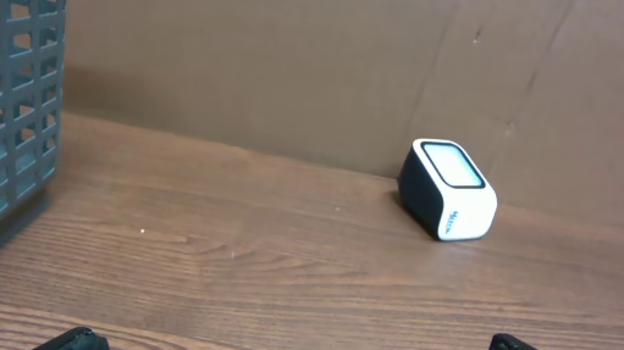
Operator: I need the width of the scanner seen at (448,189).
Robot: 14.2cm
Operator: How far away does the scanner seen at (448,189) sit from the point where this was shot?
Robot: 47.5cm
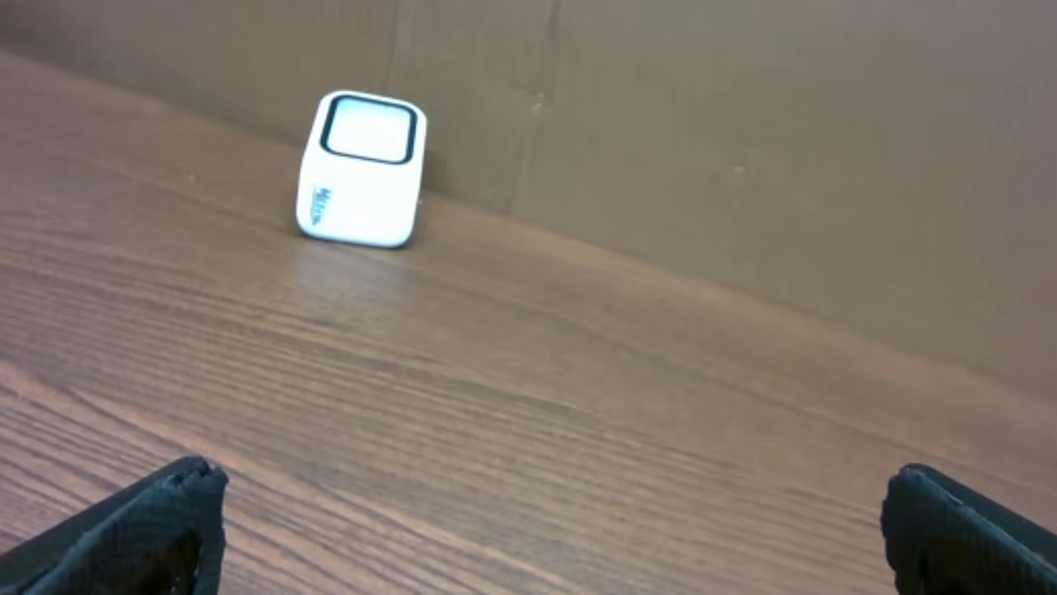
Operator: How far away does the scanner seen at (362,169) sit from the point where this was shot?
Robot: 50.7cm
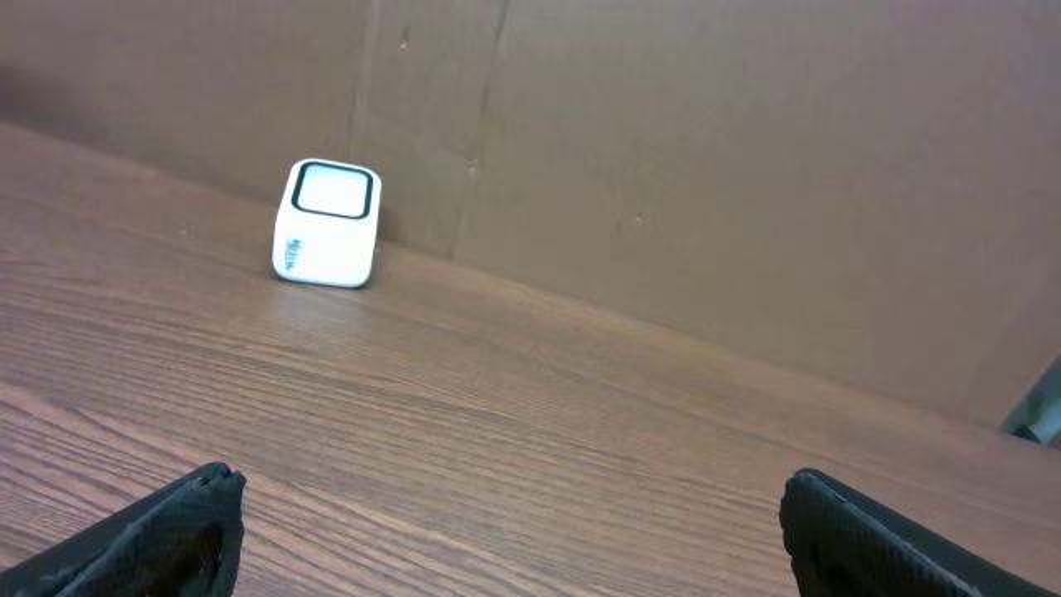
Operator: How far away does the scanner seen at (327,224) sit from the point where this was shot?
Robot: 49.9cm
